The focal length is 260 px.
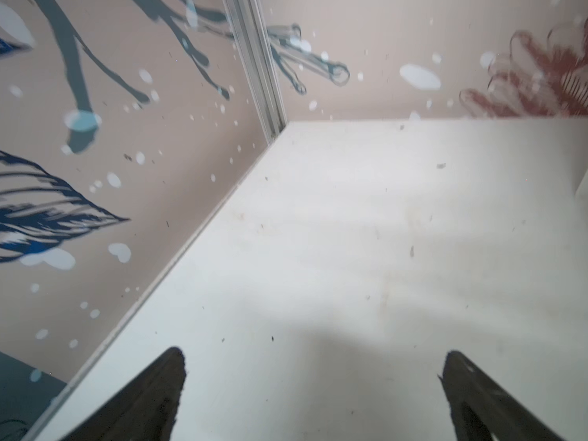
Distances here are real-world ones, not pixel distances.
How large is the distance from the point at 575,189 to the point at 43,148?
494mm

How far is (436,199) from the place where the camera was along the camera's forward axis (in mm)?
270

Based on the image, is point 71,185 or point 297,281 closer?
point 297,281

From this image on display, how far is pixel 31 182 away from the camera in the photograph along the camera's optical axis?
0.25 meters

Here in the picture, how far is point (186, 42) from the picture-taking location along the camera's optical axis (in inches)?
13.99

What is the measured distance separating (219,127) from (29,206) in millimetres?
245

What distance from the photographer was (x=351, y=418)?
0.541 ft

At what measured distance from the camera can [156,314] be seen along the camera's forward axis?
25.9 cm

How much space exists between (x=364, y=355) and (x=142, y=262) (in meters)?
0.28

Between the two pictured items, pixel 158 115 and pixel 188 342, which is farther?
pixel 158 115

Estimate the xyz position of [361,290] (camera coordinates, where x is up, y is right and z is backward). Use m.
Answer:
(-0.056, 0.058, -0.222)

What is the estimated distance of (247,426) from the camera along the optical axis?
0.18m

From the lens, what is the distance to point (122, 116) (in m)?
0.30

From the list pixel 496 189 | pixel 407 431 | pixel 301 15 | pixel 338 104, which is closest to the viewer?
pixel 407 431

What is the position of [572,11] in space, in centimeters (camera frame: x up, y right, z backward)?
(23.4, 33.2, -27.8)

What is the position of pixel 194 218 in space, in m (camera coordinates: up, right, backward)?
(0.004, -0.145, -0.405)

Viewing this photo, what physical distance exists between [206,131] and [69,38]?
169 mm

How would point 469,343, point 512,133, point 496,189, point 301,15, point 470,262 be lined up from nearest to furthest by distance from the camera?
1. point 469,343
2. point 470,262
3. point 496,189
4. point 512,133
5. point 301,15

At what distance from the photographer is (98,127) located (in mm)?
283

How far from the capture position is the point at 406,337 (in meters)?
0.19

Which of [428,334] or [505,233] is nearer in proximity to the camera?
[428,334]

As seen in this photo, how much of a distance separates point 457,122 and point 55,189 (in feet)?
1.56

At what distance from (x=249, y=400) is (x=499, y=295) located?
7.70 inches
